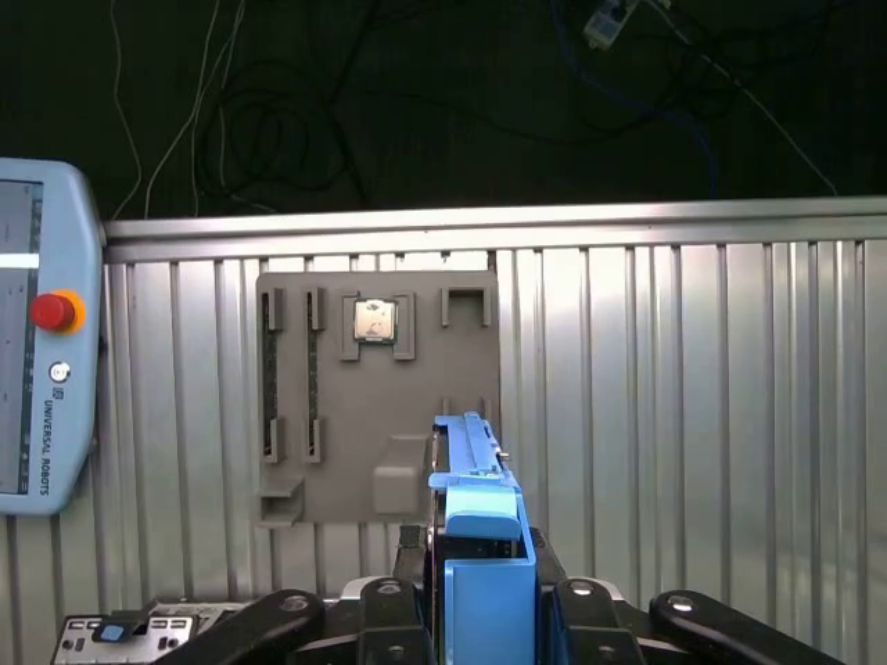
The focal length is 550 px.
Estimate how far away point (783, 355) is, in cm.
47.6
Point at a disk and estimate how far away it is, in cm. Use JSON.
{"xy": [477, 480], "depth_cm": 14.7}
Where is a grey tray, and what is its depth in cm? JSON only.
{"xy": [319, 417], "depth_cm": 47.1}
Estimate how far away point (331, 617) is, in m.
0.108
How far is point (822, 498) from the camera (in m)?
0.478
